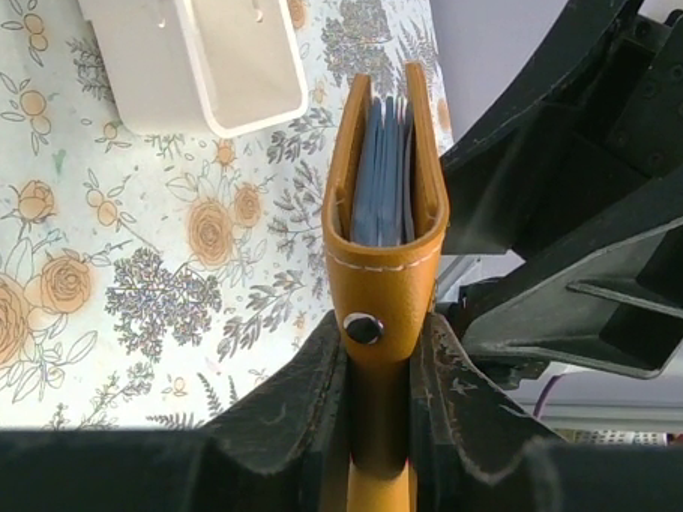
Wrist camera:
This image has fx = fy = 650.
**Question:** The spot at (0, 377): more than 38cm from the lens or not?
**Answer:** No.

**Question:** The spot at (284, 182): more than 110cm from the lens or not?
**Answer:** No.

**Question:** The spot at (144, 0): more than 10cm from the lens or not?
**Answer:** Yes.

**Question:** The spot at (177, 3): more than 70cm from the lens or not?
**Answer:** No.

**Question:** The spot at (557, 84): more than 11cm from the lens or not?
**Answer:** Yes.

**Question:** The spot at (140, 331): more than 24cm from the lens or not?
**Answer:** Yes.

